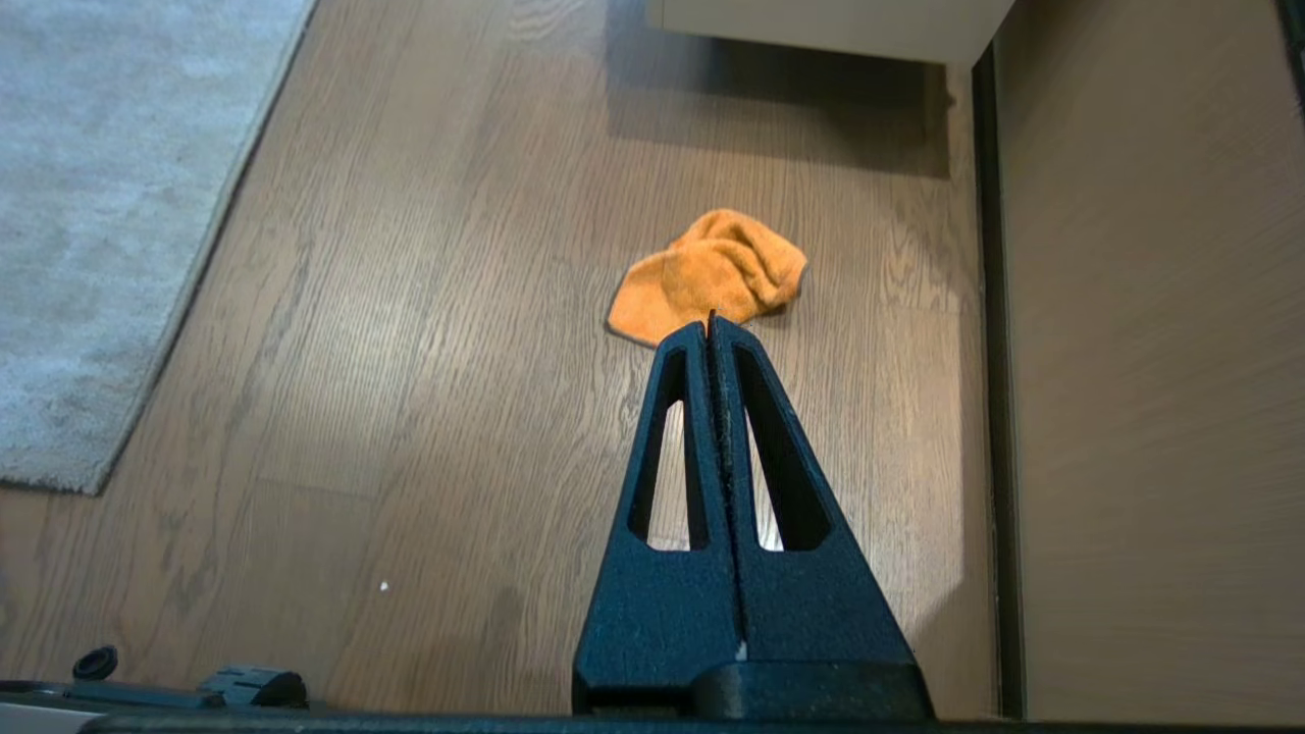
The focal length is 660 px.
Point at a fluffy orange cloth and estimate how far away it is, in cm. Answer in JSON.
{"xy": [727, 271], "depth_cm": 73.0}
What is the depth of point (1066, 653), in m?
0.522
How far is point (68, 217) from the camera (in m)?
0.762
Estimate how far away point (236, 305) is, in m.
0.736
